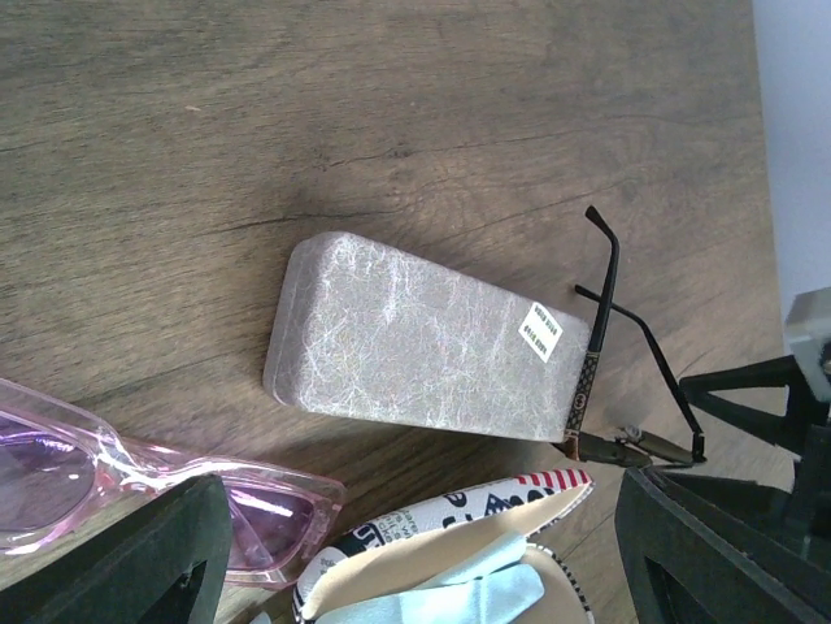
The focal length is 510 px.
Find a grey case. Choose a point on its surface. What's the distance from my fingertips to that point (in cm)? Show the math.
Where the fingertips would meet: at (424, 502), depth: about 9.5 cm
Grey case: at (387, 337), depth: about 19.3 cm
Ahead = object depth - fingertip depth = 19.3 - 9.5 = 9.8 cm
Right of the fingertips: about -1.3 cm
Down from the fingertips: about -2.7 cm
Straight-line distance = sqrt(ahead^2 + right^2 + down^2) = sqrt(9.8^2 + (-1.3)^2 + (-2.7)^2) = 10.2 cm
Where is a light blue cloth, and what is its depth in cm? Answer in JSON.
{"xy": [488, 588], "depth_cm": 25.0}
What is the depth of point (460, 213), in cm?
25.8
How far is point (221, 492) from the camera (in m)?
0.092
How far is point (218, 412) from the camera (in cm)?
19.0
